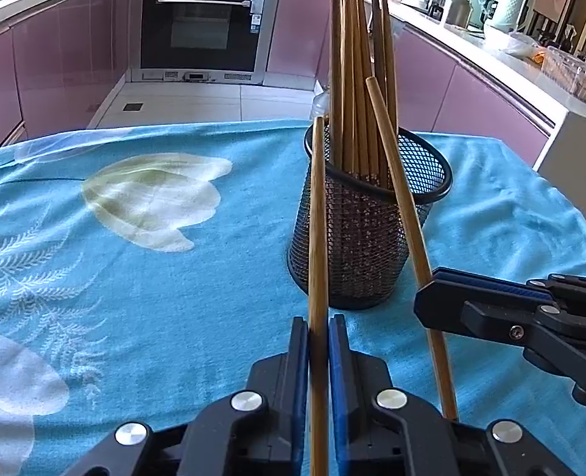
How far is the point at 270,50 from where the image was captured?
86.32 inches

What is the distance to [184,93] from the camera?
211.8cm

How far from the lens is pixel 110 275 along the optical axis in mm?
232

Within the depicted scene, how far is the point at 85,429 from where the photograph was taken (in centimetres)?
15.5

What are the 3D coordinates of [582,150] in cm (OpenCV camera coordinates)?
(59.8, -18.1, 59.2)

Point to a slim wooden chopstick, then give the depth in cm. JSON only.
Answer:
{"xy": [317, 265], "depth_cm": 13.4}

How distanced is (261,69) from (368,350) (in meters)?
2.38

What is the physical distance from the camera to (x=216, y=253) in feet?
0.86

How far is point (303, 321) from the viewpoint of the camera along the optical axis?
11.8 cm

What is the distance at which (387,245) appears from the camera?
20.9cm

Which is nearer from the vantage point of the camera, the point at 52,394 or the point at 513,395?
the point at 52,394

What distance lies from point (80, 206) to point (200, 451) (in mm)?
266

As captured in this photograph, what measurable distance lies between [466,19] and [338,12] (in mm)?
1248

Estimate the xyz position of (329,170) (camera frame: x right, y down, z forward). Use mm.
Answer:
(18, -34, 187)

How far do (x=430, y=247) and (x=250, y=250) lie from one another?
0.15m

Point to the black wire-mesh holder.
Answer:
(368, 228)

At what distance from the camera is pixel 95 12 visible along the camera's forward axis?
134.0 cm

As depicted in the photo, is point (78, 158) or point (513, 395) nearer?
point (513, 395)

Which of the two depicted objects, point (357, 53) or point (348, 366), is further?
point (357, 53)
